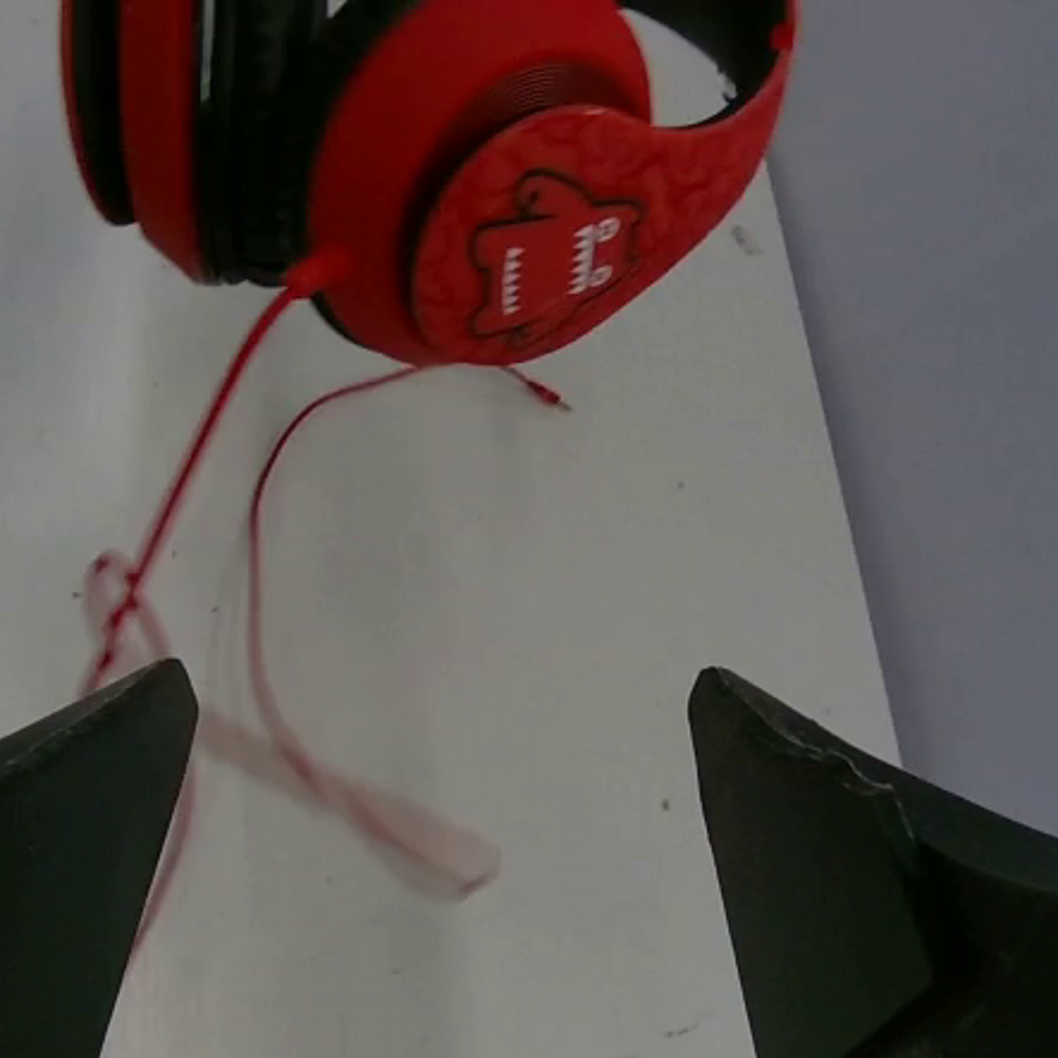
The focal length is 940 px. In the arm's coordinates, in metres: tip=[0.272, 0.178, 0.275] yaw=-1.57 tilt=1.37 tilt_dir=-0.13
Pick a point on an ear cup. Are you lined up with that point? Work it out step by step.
Ear cup: pixel (526, 240)
Where the gripper would land if lowered straight down: (78, 877)
Error right in the image ≈ 0.012 m
Error up in the image ≈ 0.096 m
Image right, in the arm's axes = (cos(yaw), sin(yaw)) = (cos(-1.57), sin(-1.57)) = (0.001, -1.000)
Image up, in the arm's axes = (-sin(yaw), cos(yaw)) = (1.000, 0.001)
Move = error right × image right + error up × image up = 0.012 × (0.001, -1.000) + 0.096 × (1.000, 0.001) = (0.096, -0.012) m
Target = tip + move = (0.272, 0.178) + (0.096, -0.012) = (0.368, 0.166) m
Length of the move = √(0.096² + (-0.012)²) = 0.097 m
Lined up (within 0.02 m)? 0.097 ≥ 0.02, so no
